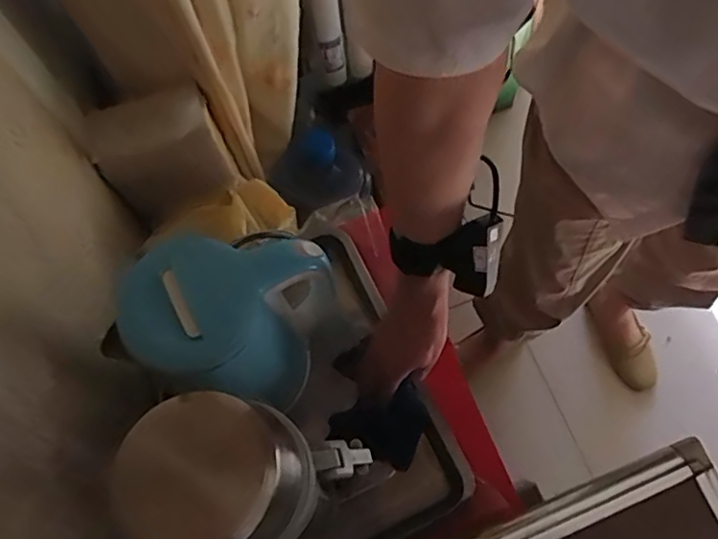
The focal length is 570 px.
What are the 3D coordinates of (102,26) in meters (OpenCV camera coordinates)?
(-0.408, -0.386, 0.955)

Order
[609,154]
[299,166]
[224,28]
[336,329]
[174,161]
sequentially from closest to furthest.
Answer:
[609,154], [336,329], [224,28], [174,161], [299,166]

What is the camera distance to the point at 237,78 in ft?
2.98

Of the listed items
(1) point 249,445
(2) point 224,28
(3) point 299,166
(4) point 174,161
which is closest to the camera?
(1) point 249,445

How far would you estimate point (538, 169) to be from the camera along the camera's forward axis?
0.65m

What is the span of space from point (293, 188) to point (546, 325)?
0.59m

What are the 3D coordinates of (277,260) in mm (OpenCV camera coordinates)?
(-74, -8, 526)

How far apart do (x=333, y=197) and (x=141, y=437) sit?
0.89m

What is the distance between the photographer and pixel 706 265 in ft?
2.47

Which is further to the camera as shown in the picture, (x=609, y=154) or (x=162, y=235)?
(x=162, y=235)

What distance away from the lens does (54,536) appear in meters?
0.40

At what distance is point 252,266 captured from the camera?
0.52 metres

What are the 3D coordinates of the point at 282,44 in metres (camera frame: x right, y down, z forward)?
(-0.125, -0.369, 0.967)

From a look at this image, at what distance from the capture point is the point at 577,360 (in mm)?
1360

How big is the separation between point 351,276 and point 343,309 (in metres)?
0.04

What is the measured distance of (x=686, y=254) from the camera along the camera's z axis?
758mm

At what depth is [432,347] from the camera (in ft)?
1.92

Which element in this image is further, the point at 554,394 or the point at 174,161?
the point at 554,394

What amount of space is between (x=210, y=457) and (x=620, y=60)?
16.08 inches

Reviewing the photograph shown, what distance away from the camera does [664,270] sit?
2.673 feet

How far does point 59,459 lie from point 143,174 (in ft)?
1.81

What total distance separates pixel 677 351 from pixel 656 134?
106.7 cm

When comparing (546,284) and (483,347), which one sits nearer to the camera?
(546,284)
